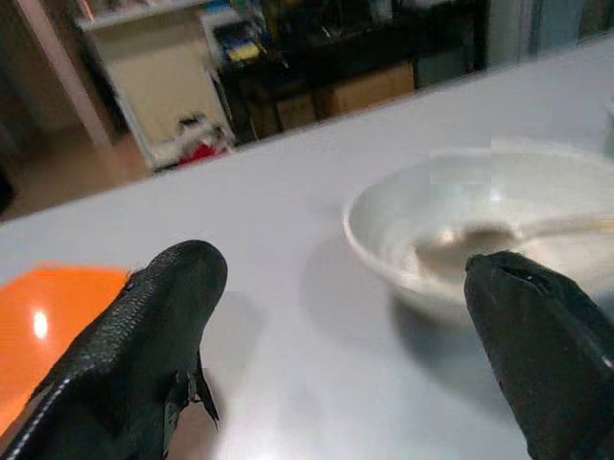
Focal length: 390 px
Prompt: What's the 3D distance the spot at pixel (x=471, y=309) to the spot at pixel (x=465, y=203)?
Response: roughly 203 millimetres

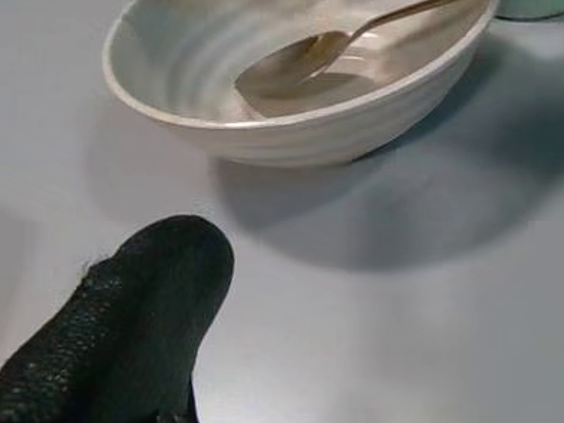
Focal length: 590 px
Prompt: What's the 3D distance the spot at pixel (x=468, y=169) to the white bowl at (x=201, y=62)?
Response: roughly 139 millimetres

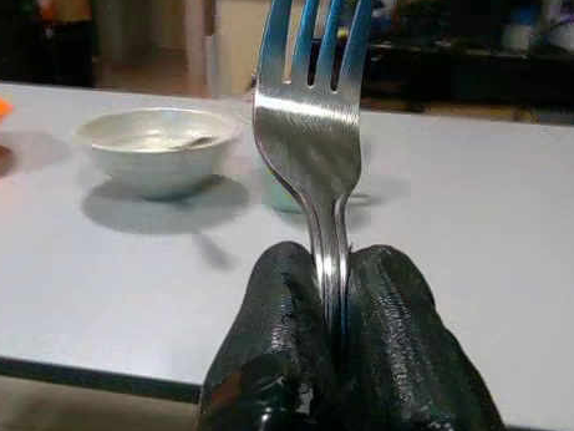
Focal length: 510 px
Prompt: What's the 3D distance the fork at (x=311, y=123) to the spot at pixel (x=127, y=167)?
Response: roughly 357 millimetres

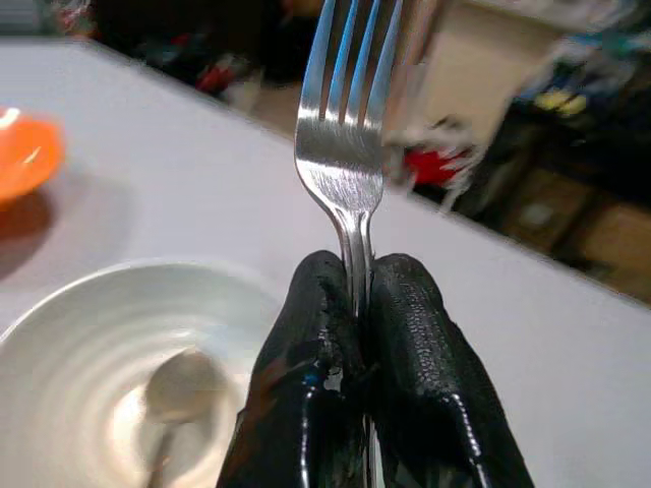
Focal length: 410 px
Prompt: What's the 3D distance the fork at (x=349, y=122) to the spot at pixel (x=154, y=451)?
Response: roughly 193 millimetres

